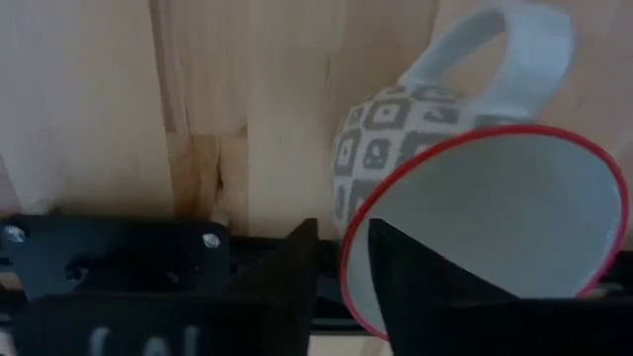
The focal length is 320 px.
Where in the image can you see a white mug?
(495, 227)

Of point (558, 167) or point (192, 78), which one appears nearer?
point (558, 167)

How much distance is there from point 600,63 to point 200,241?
0.260 metres

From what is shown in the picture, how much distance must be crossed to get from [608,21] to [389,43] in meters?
0.125

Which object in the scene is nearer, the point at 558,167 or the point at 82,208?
the point at 558,167

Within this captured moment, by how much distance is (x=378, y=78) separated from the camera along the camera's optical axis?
0.579 feet

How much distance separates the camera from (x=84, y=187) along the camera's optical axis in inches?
7.62

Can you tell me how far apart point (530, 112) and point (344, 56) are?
0.102 m

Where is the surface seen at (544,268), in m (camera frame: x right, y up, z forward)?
(0.088, -0.034, 0.123)

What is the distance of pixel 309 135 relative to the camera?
191 mm

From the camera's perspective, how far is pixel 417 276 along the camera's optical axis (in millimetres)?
69

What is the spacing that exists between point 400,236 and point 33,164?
213mm

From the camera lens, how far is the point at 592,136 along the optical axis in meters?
0.212

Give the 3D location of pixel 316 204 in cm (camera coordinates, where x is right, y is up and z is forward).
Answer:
(-0.1, -1.5, 21.5)

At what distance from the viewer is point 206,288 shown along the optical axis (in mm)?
200

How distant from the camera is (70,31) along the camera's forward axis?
0.507 feet

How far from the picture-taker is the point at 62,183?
0.628 feet

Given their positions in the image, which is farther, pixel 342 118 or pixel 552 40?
pixel 342 118
